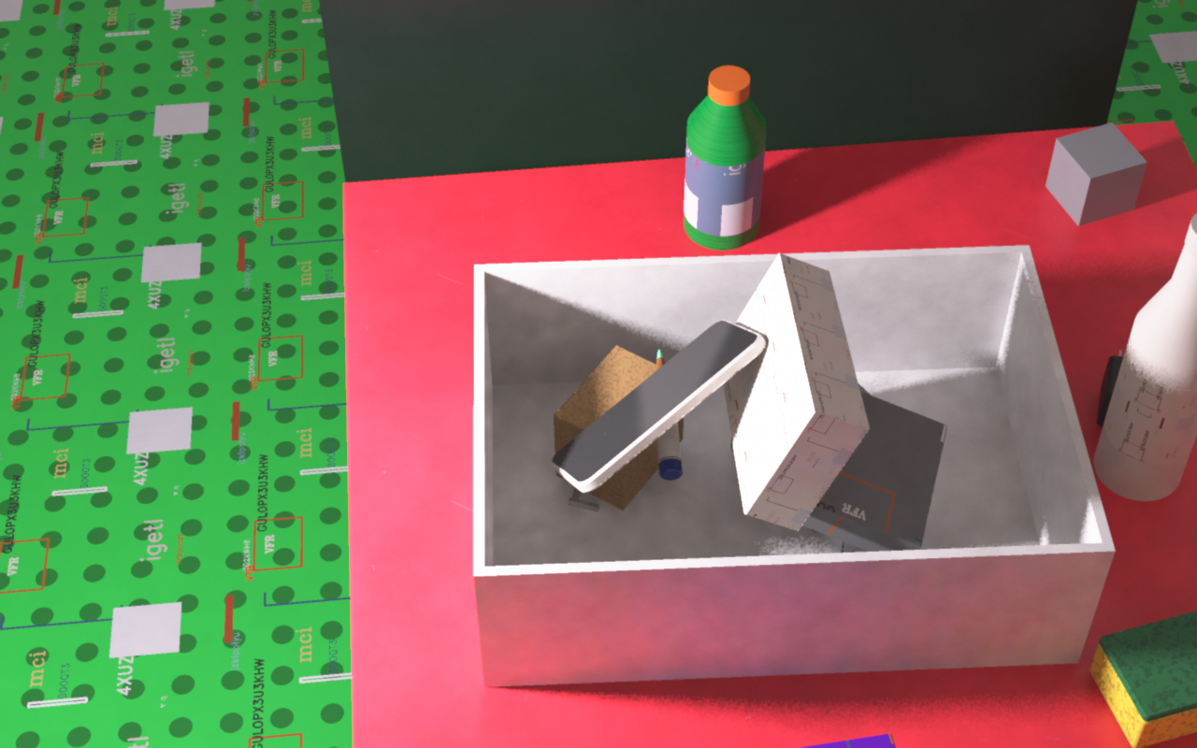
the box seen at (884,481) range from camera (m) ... 1.16
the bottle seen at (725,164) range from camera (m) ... 1.39
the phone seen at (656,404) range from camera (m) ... 1.18
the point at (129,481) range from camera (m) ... 2.15
